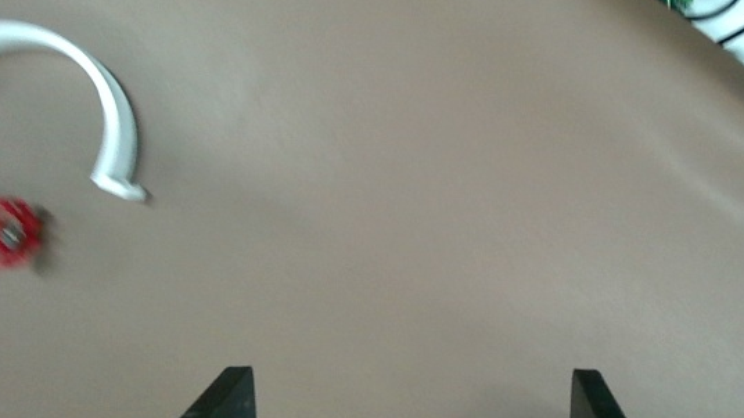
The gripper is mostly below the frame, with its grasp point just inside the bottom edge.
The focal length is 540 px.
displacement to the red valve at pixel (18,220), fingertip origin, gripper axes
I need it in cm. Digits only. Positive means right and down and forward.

(-30.2, -2.4, 22.6)

